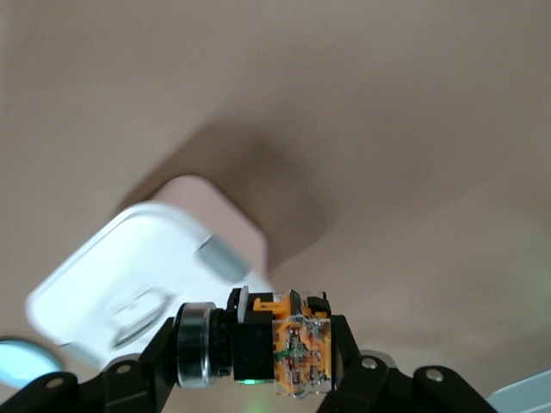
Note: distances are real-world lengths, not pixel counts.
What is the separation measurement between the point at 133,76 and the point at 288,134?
219 mm

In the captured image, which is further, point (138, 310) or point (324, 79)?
point (138, 310)

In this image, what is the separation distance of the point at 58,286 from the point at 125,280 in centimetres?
9.7

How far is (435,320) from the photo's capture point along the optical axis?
2.083 feet

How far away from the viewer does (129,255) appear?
1.303 feet

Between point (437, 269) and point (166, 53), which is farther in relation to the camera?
point (437, 269)

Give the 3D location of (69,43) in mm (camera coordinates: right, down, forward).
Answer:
(-265, -210, 420)

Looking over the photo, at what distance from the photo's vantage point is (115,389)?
0.327 feet

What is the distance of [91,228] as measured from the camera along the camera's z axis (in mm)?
577

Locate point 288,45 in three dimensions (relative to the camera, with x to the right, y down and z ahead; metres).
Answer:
(0.014, -0.198, 0.403)

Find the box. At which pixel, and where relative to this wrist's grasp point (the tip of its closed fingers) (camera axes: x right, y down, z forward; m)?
(130, 275), offset (-0.174, 0.026, 0.253)

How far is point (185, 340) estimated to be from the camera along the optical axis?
0.435ft

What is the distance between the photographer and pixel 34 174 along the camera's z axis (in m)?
0.526

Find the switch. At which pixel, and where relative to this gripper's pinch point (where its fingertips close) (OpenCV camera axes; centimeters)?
(277,344), offset (1.1, -0.5, -3.0)

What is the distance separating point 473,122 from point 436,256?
229mm

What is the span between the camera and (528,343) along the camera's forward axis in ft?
2.133

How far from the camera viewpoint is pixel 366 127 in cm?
44.9

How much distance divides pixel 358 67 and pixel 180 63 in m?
0.225

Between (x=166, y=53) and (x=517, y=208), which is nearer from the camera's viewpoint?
(x=166, y=53)
